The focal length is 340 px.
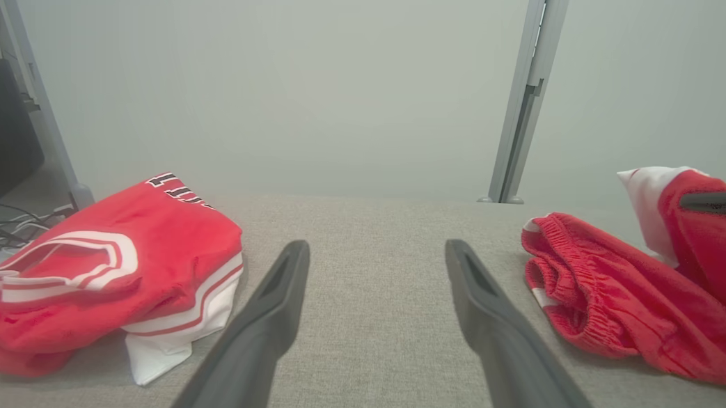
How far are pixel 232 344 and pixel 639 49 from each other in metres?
0.867

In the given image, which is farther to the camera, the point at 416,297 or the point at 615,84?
the point at 615,84

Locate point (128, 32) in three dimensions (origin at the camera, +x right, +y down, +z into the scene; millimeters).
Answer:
(-439, -322, 655)

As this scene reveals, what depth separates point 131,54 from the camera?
67.5 centimetres

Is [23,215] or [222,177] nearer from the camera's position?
[222,177]

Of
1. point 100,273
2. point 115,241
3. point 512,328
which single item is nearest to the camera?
point 512,328

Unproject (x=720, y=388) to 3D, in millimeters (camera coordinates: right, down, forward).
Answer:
(234, 121, 201)

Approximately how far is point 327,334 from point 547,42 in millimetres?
688

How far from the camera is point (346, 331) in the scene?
0.813 feet

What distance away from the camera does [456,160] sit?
756 mm

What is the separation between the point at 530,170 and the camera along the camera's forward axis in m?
0.770

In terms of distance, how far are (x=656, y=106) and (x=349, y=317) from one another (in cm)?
81.3

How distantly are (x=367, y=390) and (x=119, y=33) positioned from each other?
2.544ft

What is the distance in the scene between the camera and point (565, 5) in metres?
0.611

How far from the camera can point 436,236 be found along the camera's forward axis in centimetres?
36.7

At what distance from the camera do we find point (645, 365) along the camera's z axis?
0.216 meters

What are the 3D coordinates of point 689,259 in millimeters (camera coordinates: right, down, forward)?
(230, 39, 223)

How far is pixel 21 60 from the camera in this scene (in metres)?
0.676

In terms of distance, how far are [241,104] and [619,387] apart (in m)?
0.729

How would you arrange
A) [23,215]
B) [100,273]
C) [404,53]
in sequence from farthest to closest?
1. [23,215]
2. [404,53]
3. [100,273]

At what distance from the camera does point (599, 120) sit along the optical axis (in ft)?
2.307

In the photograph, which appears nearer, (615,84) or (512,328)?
(512,328)

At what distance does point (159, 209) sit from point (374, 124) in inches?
19.83
